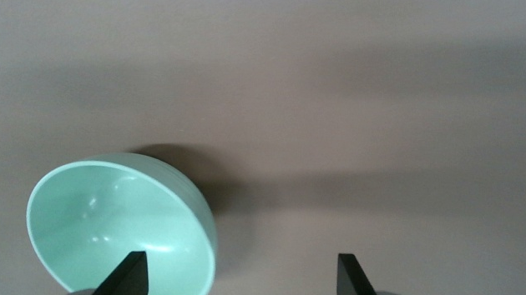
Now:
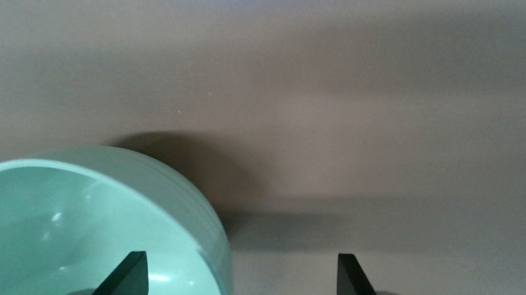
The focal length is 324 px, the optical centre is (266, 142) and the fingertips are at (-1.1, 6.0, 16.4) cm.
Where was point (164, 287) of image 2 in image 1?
[167, 255]
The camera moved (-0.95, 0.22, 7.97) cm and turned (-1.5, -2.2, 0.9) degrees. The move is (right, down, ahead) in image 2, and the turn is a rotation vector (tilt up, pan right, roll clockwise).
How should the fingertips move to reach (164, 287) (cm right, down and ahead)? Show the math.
Match in image 1: (167, 255)
Lens distortion: small
With the camera's turn undone = (167, 255) rotated by (1.5, 2.2, -0.9) degrees = (183, 246)
Parallax in y = 246 - 287 = -41 px
Pixels from centre = 246 - 142 = 104 px
Depth = (focal length * move down - pixels from centre * move ahead) / parallax = (324 * 0.22 - 104 * 7.97) / (-41) = (71.28 - 828.88) / (-41) = -757.6 / (-41) = 18.5 cm
Right of the camera = (x - centre x) * depth / focal length = (164 - 266) * 18.5 / 324 = -5.8 cm
Down from the camera = (y - centre y) * depth / focal length = (287 - 142) * 18.5 / 324 = 8.3 cm
From the fingertips = (right, down, depth) - fingertips = (-5.8, 8.3, 18.5) - (-1.1, 6.0, 16.4) = (-4.7, 2.3, 2.1) cm
Would the fingertips close on that exact spot? no
